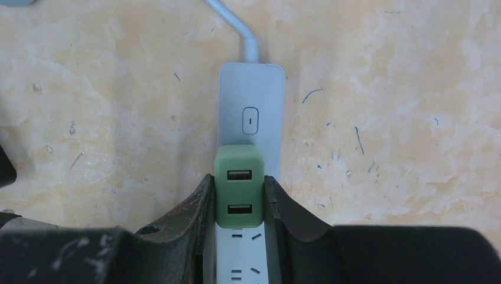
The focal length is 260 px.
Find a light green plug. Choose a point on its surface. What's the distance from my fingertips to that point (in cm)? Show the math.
Where the fingertips would meet: pixel (243, 179), depth ≈ 14.9 cm
Light green plug: pixel (238, 163), depth ≈ 12.8 cm
Forward = object depth - fingertip depth = 12.8 - 14.9 = -2.1 cm
Right of the fingertips ≈ -0.2 cm
Down from the fingertips ≈ -1.1 cm
Total distance = √(forward² + right² + down²) = √((-2.1)² + (-0.2)² + (-1.1)²) = 2.4 cm
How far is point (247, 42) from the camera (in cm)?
18.3
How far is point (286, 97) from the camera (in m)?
0.199
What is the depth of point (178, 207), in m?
0.094
